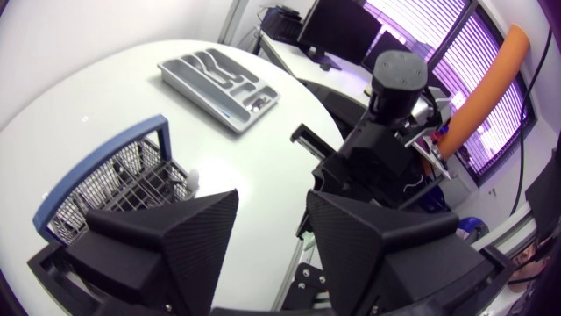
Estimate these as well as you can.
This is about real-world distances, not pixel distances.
* **direct distance the spot at pixel column 216, row 241–the spot at pixel column 427, row 54:** 2.81 m
* **direct distance the spot at pixel column 376, row 154–the spot at pixel column 429, row 209:** 2.84 m
* **direct distance the spot at pixel column 405, row 193–the spot at pixel column 374, row 32:** 1.43 m
* **lens-to-spot at pixel column 429, row 209 distance:** 1.93 m
* **camera range to the spot at pixel column 216, row 241:** 0.08 m
* **the spot at pixel column 405, row 193 vs the spot at pixel column 374, row 32 nearer:** the spot at pixel column 374, row 32
